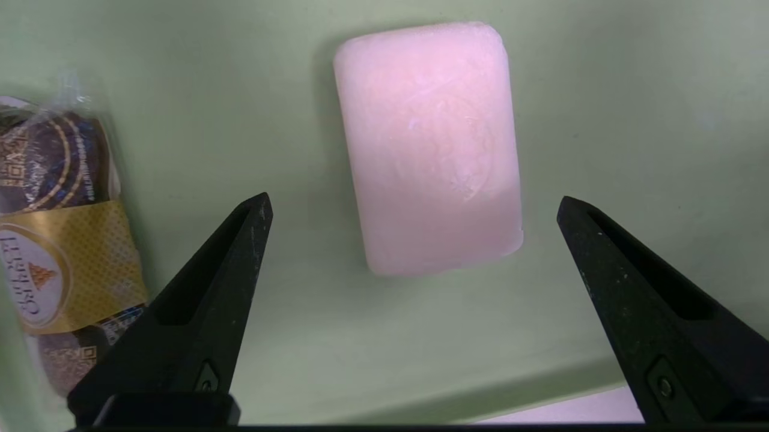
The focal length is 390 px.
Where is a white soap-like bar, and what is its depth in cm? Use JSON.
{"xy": [423, 75], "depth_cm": 13.1}
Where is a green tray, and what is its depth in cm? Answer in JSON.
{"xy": [468, 344], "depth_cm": 17.8}
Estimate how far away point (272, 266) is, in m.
0.168
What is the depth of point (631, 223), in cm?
17.1
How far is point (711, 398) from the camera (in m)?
0.065
